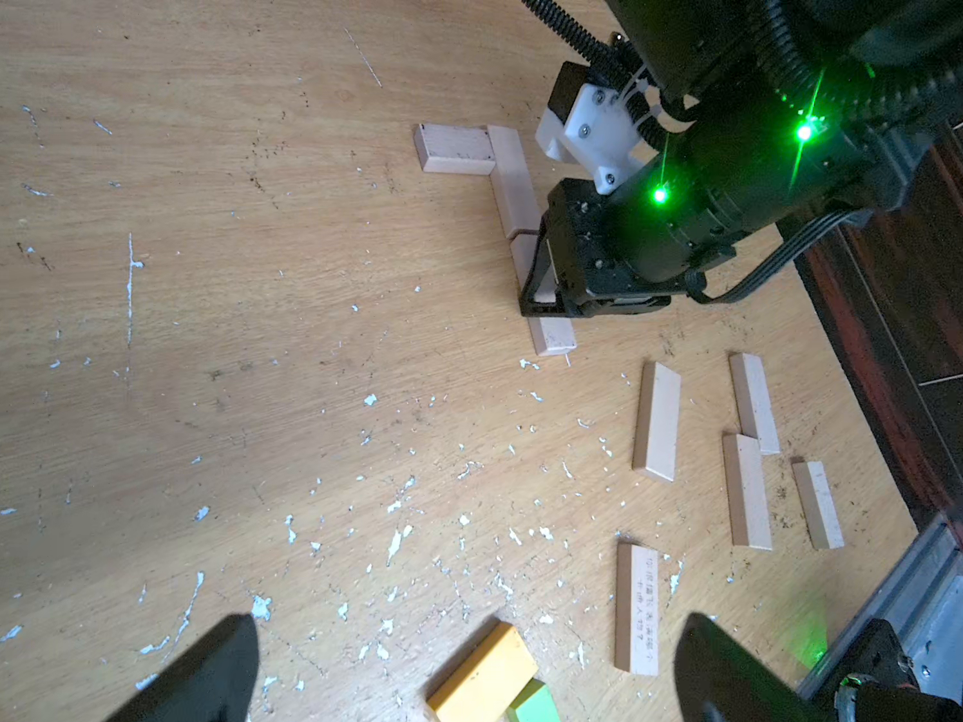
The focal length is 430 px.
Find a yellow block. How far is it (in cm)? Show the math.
Position in the image: (473, 696)
Endpoints: (460, 666), (506, 709)
Apparent size = sqrt((506 - 460)^2 + (709 - 666)^2) = 63 px
Physical size ≈ 3.4 cm
Depth = focal length * physical size / apparent size = 430 * 3.4 / 63 = 23.2 cm
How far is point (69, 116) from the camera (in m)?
0.236
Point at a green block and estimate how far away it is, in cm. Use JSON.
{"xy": [534, 717], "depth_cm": 24.7}
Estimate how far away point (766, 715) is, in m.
0.068
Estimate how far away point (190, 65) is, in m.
0.272
